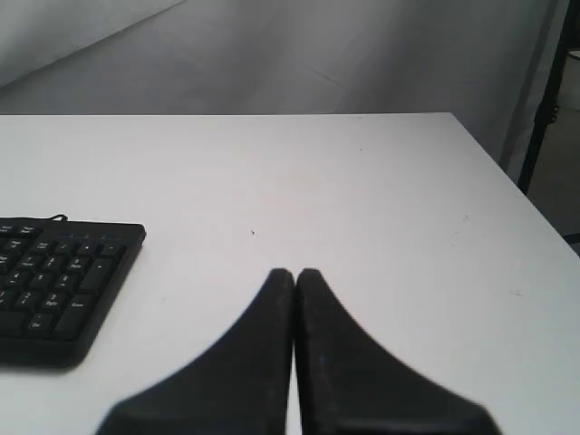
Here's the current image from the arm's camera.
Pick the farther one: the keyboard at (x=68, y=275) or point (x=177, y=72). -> My answer is point (x=177, y=72).
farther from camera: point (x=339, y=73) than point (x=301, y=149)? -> yes
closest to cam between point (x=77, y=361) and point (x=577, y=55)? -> The closer one is point (x=77, y=361).
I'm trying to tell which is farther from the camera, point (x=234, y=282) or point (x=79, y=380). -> The more distant is point (x=234, y=282).
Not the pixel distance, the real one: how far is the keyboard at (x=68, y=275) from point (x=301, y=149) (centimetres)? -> Just about 33 cm.
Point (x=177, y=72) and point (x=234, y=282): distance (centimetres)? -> Estimated: 62 cm.
